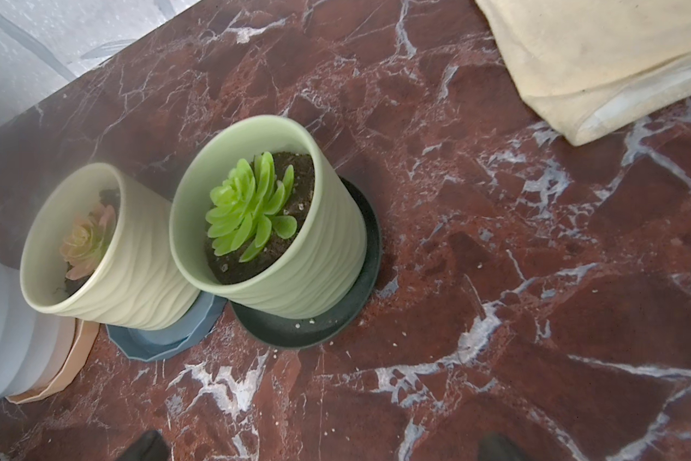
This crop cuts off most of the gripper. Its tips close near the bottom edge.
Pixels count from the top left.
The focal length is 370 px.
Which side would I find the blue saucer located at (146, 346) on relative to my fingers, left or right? left
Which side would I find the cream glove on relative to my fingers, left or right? right
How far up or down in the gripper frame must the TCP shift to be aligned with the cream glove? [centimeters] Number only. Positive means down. -10.6
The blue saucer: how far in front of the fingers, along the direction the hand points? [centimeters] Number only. 18.0
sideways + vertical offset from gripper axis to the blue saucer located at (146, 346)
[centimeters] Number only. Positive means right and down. [-15.2, 13.3]
